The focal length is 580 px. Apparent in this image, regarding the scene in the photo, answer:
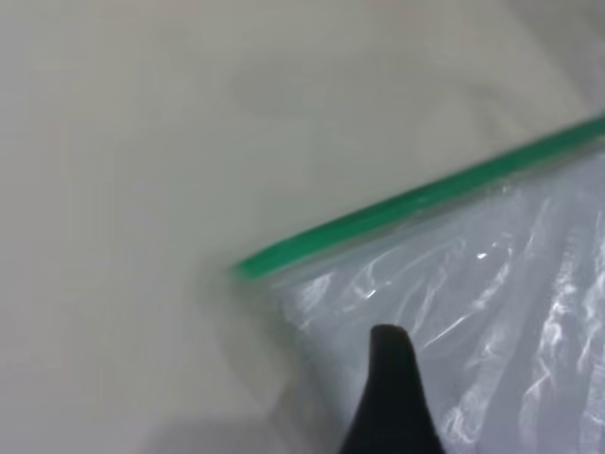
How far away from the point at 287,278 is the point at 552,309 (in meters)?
0.116

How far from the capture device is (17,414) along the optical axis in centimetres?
22.8

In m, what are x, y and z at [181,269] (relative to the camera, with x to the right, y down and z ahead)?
(-0.055, 0.015, 0.249)

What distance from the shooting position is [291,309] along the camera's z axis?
245 millimetres

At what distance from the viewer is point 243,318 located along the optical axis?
242 millimetres

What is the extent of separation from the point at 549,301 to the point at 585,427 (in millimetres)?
53

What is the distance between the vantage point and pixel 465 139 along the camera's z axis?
0.283 m

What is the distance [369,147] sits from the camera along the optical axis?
27.8cm

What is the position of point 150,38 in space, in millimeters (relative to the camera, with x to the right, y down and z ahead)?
(-79, -98, 292)

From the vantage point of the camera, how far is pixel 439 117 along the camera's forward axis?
28.7 cm

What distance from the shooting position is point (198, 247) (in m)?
0.253

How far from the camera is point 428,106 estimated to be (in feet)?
0.947

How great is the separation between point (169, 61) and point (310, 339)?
6.05 inches

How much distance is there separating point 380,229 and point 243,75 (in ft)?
0.341

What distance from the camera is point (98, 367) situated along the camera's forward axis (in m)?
0.231

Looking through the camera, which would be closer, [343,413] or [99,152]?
[343,413]

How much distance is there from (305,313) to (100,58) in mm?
161

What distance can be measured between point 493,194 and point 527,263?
0.036 m

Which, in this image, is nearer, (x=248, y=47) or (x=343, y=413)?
(x=343, y=413)

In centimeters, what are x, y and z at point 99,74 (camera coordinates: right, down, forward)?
(-10.1, -7.7, 28.2)

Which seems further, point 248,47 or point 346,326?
point 248,47
